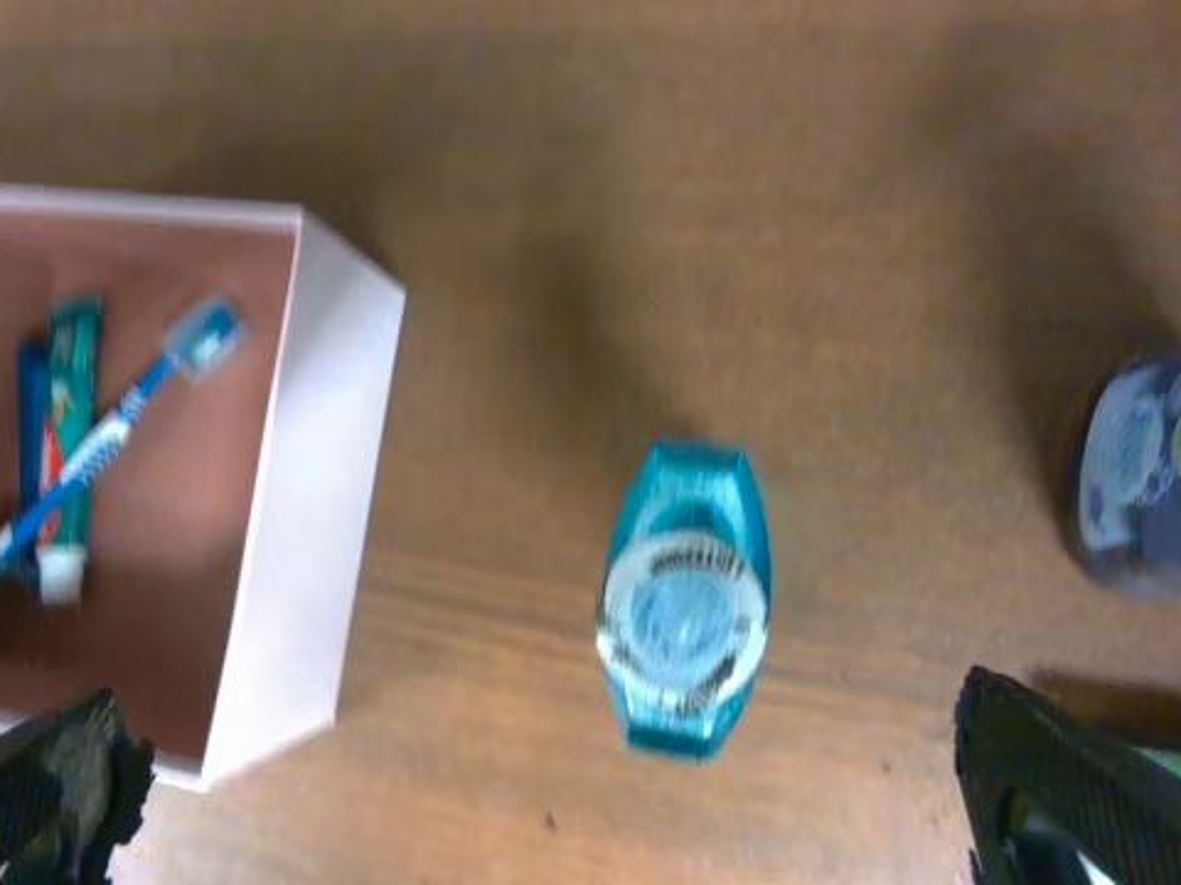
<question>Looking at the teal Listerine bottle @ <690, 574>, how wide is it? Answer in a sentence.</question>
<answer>For the teal Listerine bottle @ <690, 574>, the width is 2.9 centimetres.</answer>
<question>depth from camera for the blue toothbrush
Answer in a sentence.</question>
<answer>Relative to the camera, the blue toothbrush sits at a depth of 35.9 centimetres.</answer>
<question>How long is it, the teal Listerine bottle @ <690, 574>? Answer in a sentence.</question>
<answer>The overall length of the teal Listerine bottle @ <690, 574> works out to 7.1 centimetres.</answer>
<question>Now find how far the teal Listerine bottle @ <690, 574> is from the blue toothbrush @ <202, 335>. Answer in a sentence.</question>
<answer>Measured in 3D, the distance from the blue toothbrush @ <202, 335> to the teal Listerine bottle @ <690, 574> is 28.5 centimetres.</answer>
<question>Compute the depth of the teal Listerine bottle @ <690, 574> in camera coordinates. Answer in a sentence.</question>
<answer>The teal Listerine bottle @ <690, 574> is at a depth of 14.2 centimetres.</answer>
